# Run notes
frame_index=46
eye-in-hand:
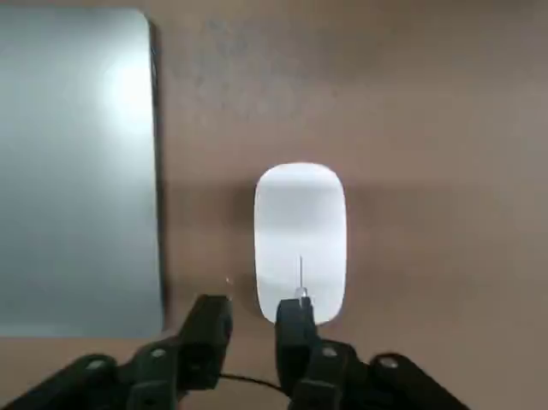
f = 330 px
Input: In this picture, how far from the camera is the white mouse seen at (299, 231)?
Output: 8.6 inches.
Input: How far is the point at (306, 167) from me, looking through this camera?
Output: 8.5 inches.
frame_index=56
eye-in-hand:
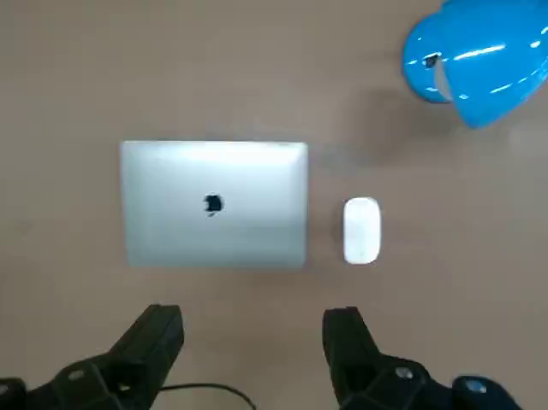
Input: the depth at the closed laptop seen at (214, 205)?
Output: 21.6 inches.
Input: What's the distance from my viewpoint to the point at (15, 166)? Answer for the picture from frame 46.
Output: 8.2 inches.
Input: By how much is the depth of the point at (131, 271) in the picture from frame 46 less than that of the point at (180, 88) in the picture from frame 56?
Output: 12.3 inches.
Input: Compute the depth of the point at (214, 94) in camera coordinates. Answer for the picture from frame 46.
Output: 8.4 inches.
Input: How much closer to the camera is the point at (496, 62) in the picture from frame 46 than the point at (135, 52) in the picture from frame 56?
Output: 12.4 inches.
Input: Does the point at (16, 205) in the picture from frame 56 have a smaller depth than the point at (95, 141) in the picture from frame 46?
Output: No.
